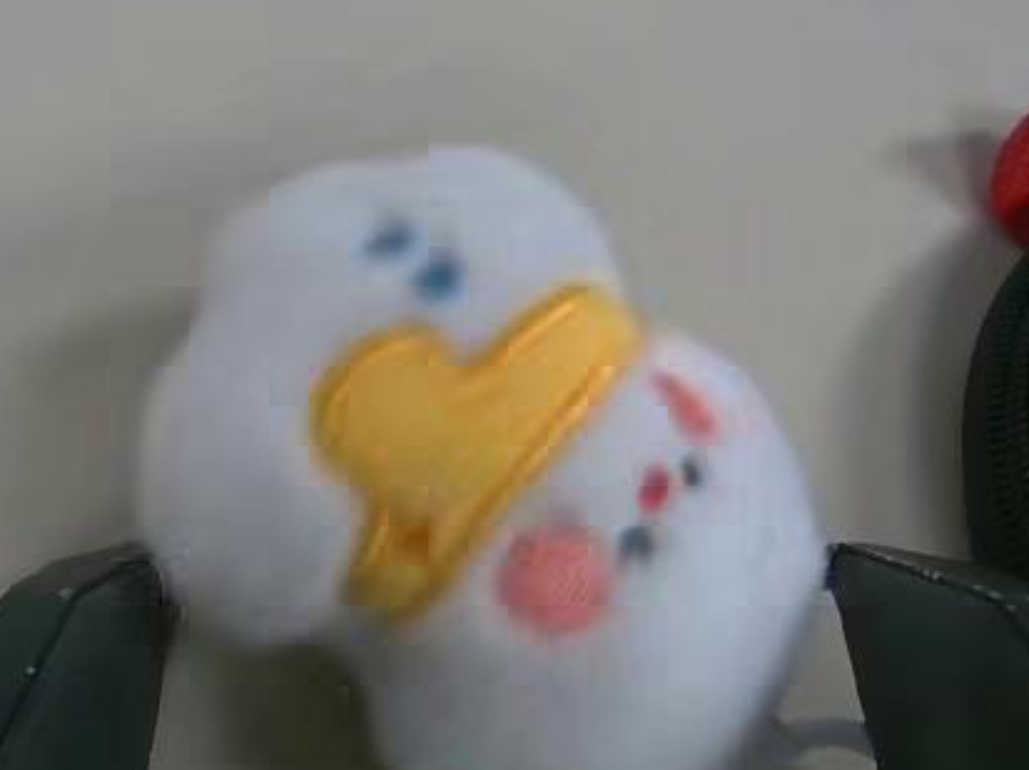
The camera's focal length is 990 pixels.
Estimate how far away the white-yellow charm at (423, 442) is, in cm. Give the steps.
True size ≈ 6.7 cm
Edge pixels: (209, 254), (751, 732)
Size in the image = √((751 − 209)² + (732 − 254)²) = 723 px
Depth = focal length × true size ÷ size in the image = 990 × 6.7 ÷ 723 = 9.2 cm
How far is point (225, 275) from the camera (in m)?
0.089
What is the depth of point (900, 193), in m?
0.159
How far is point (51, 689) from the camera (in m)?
0.070
